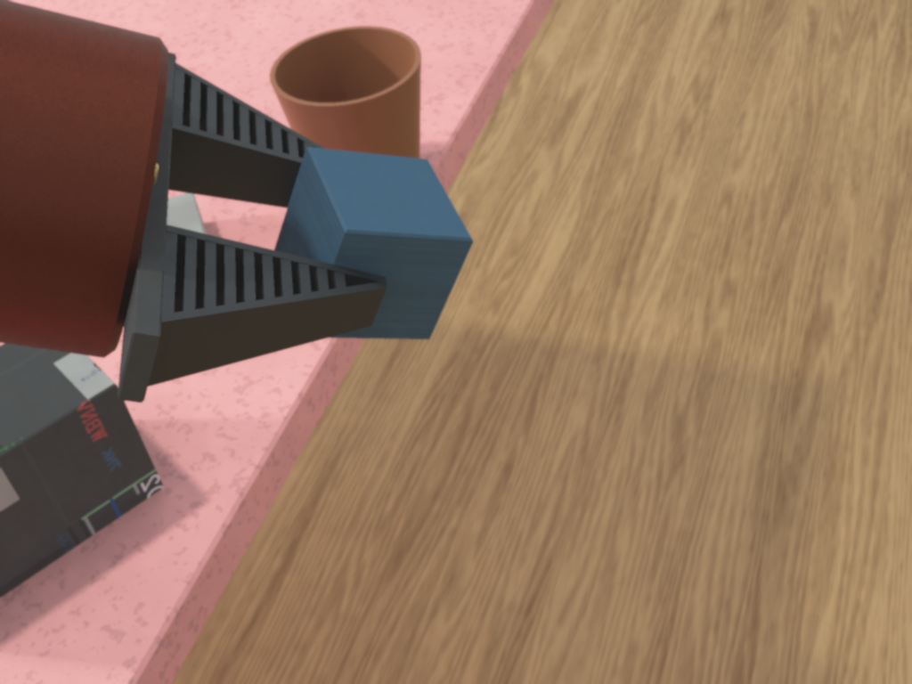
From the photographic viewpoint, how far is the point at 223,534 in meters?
0.525

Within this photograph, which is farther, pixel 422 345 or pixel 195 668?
pixel 422 345

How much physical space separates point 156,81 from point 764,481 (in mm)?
1224

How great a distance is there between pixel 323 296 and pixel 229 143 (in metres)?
0.063

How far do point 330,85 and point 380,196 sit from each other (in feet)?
1.327

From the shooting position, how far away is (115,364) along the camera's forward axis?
61.5cm

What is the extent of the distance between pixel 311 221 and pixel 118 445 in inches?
9.78

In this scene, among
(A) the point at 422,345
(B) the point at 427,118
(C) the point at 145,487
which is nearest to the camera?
(C) the point at 145,487

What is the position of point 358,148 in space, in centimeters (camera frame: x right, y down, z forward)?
(-5.5, -10.9, 63.7)

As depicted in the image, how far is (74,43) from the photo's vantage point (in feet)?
0.866

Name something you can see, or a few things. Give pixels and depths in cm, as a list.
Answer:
- block [379, 232]: 29.2 cm

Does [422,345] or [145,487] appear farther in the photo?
[422,345]

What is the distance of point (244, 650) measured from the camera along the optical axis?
129.4 cm

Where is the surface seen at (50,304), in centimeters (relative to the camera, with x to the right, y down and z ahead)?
(-9.5, -0.9, 26.4)

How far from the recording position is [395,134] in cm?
64.1

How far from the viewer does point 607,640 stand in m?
1.250

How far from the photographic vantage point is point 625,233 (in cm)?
175.6

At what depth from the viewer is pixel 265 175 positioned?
325 mm
